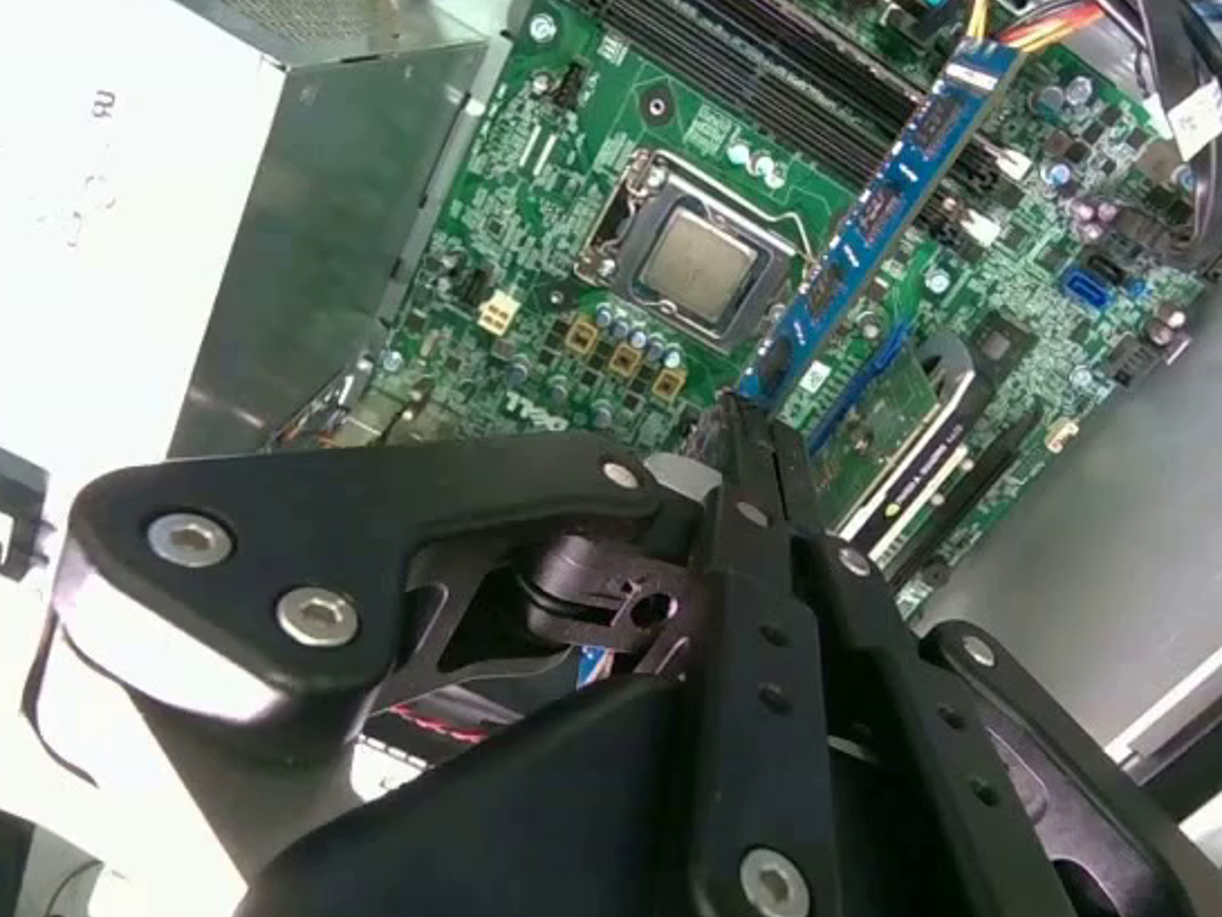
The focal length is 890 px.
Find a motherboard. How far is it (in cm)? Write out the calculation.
Location: (678, 149)
Endpoints: (466, 165), (1159, 365)
Apparent size = sqrt((1159 - 466)**2 + (365 - 165)**2) = 721 px
Physical size ~ 25.3 cm
Distance from the camera = focal length * physical size / apparent size = 890 * 25.3 / 721 = 31.2 cm
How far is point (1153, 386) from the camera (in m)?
0.314
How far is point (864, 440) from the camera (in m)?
0.294
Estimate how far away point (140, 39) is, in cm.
16.2
